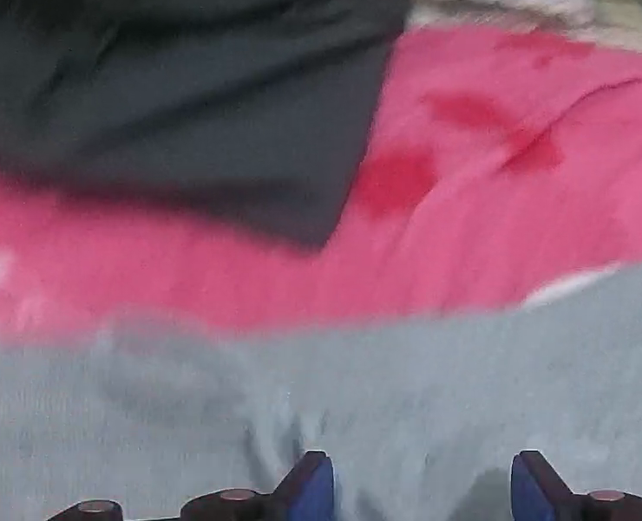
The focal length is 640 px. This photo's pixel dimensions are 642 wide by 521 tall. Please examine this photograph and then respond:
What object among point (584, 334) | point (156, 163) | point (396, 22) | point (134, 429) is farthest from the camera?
point (396, 22)

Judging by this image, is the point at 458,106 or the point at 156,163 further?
the point at 458,106

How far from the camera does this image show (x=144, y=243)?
275 millimetres

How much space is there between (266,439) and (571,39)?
0.393 m

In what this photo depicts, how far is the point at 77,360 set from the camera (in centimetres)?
19.1

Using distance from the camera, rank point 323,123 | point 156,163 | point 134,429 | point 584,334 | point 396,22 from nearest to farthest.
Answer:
point 134,429 → point 584,334 → point 156,163 → point 323,123 → point 396,22

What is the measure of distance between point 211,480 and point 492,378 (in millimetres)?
98

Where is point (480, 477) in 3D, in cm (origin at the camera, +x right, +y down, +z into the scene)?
(4.7, 6.5, 18.3)

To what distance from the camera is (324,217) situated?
0.285 meters

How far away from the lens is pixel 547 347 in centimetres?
21.9

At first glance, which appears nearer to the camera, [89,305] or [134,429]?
[134,429]

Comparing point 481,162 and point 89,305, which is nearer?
point 89,305

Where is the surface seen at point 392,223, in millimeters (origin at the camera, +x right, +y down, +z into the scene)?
(32, -17, 293)

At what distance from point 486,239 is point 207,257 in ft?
0.405

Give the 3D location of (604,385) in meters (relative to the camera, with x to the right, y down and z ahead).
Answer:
(0.097, 0.043, 0.206)

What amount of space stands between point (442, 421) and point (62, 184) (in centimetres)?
19.4

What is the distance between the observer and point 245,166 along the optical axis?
0.286 m

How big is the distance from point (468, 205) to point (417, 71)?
127mm

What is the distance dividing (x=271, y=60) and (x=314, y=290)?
138 mm

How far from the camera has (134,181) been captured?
27.5cm

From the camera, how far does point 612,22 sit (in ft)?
1.527

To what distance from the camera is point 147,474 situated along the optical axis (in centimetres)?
17.6

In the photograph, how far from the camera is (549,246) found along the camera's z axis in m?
0.287
